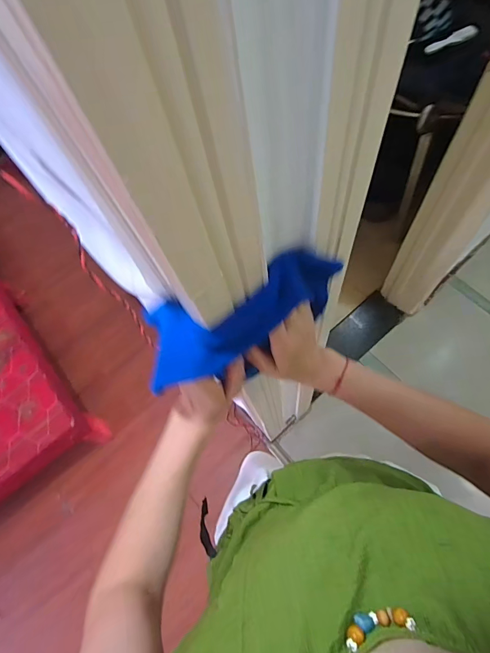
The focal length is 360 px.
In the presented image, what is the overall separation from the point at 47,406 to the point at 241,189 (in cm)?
126.5

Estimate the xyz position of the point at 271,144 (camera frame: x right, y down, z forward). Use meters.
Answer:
(0.017, -0.114, 0.228)

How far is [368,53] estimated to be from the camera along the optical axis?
0.689 ft

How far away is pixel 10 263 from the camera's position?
5.638 ft

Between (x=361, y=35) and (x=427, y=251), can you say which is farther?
(x=427, y=251)

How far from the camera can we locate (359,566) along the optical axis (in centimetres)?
24.8

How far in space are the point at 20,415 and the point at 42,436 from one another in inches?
4.72

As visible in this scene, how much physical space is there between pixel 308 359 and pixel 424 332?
1315 mm

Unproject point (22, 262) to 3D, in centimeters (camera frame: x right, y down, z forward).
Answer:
(-103.6, -30.1, 169.6)

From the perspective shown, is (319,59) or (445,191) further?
(445,191)

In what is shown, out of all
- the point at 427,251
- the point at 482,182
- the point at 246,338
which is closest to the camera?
the point at 246,338

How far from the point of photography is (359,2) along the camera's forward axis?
0.179m

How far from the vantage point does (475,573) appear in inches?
8.67

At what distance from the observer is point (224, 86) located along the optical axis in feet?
0.529

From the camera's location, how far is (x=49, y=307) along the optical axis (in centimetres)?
172.0

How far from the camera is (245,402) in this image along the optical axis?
1.378 meters

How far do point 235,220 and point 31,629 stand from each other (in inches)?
68.54

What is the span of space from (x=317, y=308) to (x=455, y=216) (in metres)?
0.853

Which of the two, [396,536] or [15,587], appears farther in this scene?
[15,587]

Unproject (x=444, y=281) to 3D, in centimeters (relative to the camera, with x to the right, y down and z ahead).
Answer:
(86.4, -19.4, 157.8)

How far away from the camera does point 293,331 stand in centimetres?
39.8

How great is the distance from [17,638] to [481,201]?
2050 mm

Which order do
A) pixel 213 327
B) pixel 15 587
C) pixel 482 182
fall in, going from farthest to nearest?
1. pixel 15 587
2. pixel 482 182
3. pixel 213 327
